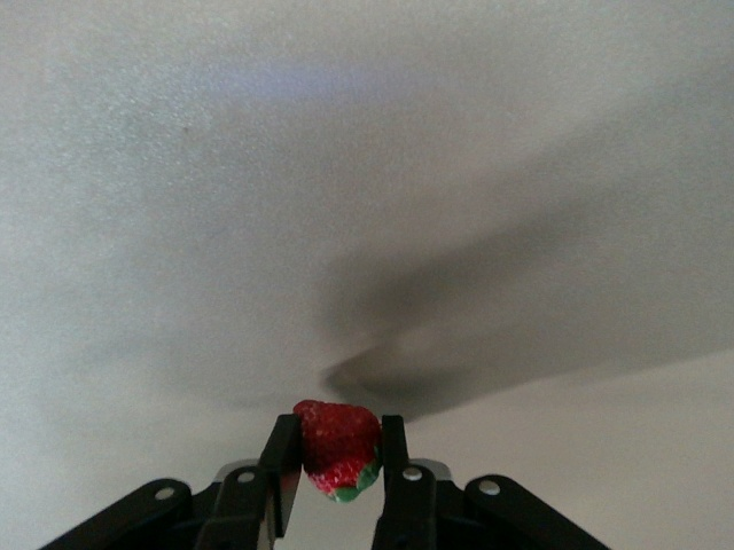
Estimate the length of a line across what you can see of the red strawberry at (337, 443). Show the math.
Real size: about 3.2 cm
Edges: (337, 403), (337, 501)
Size in pixels = 501 - 403 = 98 px
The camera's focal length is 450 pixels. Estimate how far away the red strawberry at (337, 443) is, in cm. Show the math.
Depth = focal length * real size / size in pixels = 450 * 3.2 / 98 = 14.7 cm
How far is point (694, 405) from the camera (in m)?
0.161
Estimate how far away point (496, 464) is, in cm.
19.1
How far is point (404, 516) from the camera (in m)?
0.093
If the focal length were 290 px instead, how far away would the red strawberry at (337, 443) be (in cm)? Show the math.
Depth = focal length * real size / size in pixels = 290 * 3.2 / 98 = 9.5 cm
